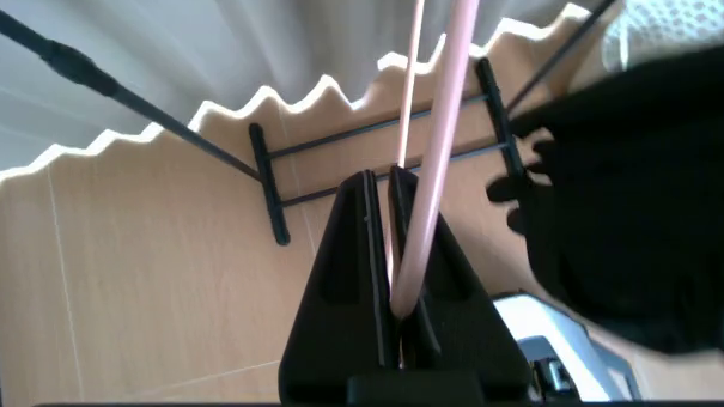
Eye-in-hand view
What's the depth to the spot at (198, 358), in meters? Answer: approx. 1.203 meters
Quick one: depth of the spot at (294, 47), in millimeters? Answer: approx. 1002 millimeters
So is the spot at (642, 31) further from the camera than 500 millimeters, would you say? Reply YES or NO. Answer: YES
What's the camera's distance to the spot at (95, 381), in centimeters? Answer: approx. 120.4 centimeters
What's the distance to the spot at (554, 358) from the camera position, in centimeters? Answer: approx. 94.0 centimeters
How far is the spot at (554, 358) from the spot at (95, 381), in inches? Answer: approx. 52.5 inches
